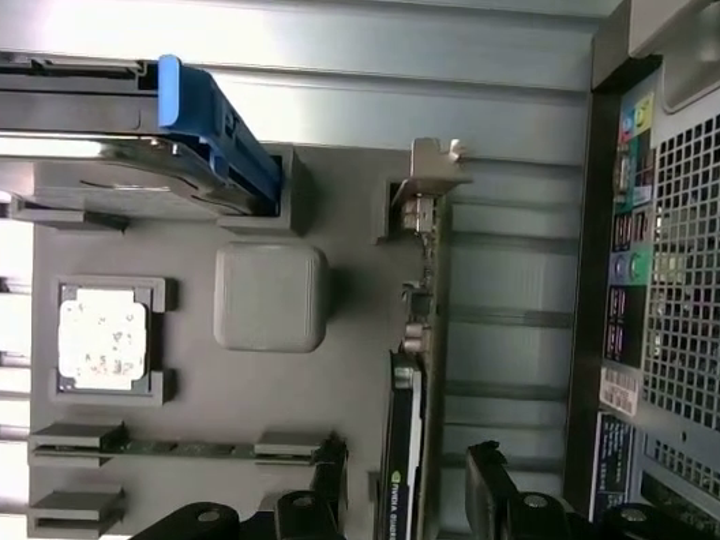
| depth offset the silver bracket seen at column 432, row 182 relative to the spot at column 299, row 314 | 28 millimetres. |
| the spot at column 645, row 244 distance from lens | 233 millimetres. |
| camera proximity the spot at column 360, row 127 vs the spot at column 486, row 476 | The spot at column 486, row 476. |
